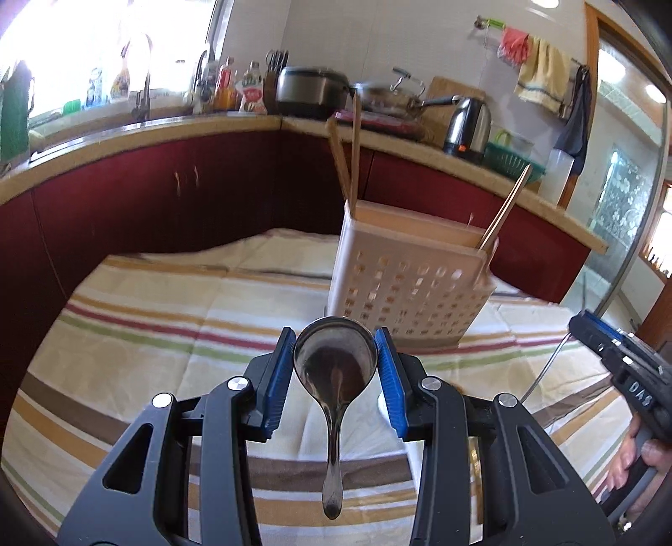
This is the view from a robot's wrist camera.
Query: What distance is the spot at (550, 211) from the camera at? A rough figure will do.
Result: 505 millimeters
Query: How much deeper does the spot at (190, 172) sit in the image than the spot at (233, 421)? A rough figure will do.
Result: 499 millimeters
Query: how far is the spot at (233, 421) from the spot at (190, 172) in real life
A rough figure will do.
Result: 679 millimeters
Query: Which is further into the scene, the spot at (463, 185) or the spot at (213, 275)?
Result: the spot at (463, 185)
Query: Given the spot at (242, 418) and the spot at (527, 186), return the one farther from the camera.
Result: the spot at (527, 186)
